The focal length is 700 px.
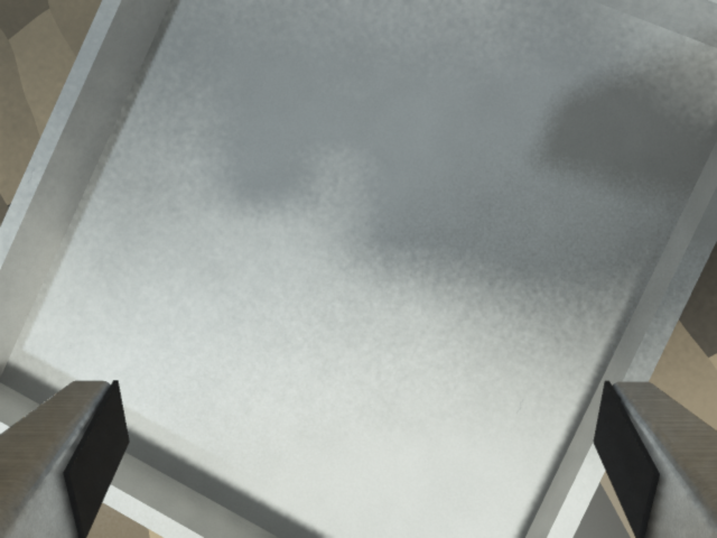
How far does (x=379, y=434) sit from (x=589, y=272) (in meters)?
0.09

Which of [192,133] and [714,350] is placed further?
[192,133]

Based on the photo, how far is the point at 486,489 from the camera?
0.734ft

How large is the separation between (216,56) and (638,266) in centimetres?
15.7

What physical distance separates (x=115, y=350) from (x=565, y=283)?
155 mm

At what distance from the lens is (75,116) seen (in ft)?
0.75

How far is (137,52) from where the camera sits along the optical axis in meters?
0.24

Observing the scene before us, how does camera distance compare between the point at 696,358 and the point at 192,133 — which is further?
the point at 192,133

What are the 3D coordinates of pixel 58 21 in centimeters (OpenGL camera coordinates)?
(-11.1, 9.1, -25.8)

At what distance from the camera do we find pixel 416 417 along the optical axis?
22.8cm

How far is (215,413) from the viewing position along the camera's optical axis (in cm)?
23.9

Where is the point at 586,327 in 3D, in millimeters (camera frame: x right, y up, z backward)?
(72, -19, -221)

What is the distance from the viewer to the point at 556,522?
19.5cm

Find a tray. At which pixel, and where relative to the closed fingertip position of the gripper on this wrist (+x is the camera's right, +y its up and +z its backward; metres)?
[363, 253], offset (0.001, 0.029, -0.118)

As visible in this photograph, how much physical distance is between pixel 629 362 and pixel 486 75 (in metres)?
0.10

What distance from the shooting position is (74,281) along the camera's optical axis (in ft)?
0.82

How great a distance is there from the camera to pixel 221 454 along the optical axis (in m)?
0.24
